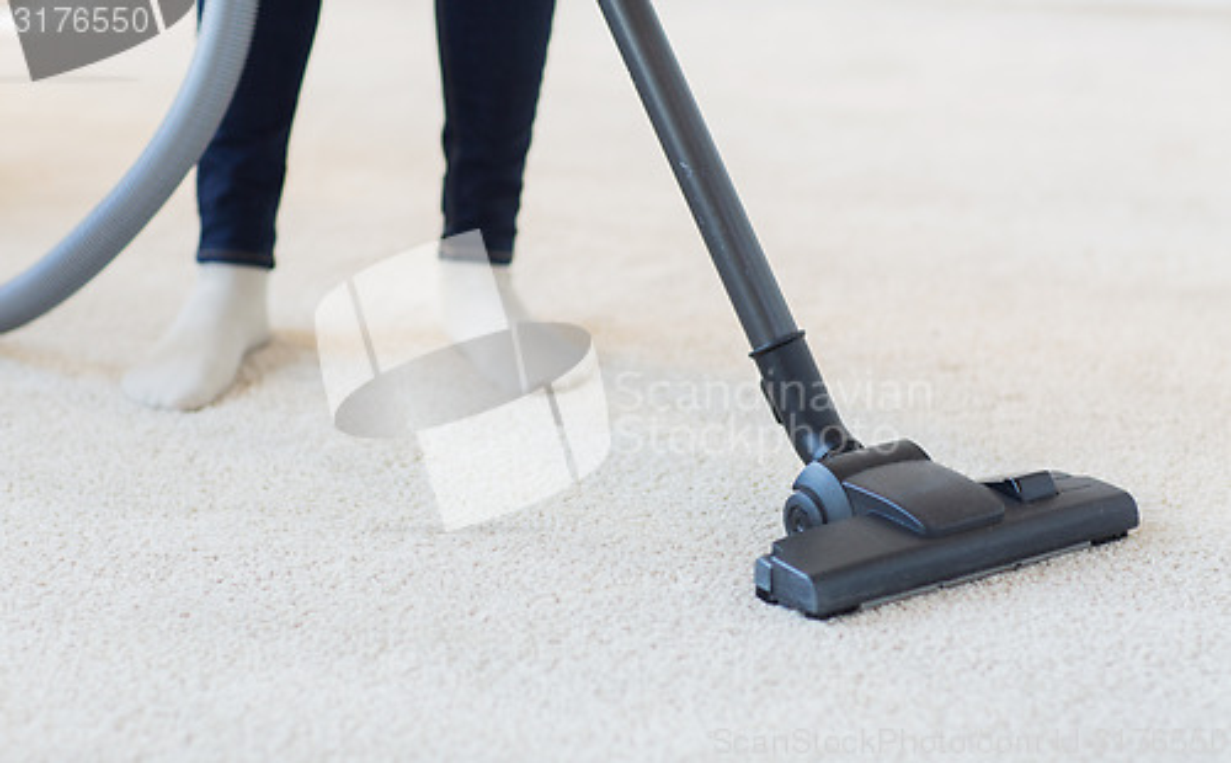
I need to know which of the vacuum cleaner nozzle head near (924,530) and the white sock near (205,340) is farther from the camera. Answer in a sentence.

Of the vacuum cleaner nozzle head near (924,530) and the white sock near (205,340), the one sitting further away is the white sock.

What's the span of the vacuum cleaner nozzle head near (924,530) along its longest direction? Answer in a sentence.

The overall length of the vacuum cleaner nozzle head near (924,530) works out to 27.6 centimeters.

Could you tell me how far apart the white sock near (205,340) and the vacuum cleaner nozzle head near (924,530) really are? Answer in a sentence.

The direct distance between the white sock near (205,340) and the vacuum cleaner nozzle head near (924,530) works out to 73.0 centimeters.

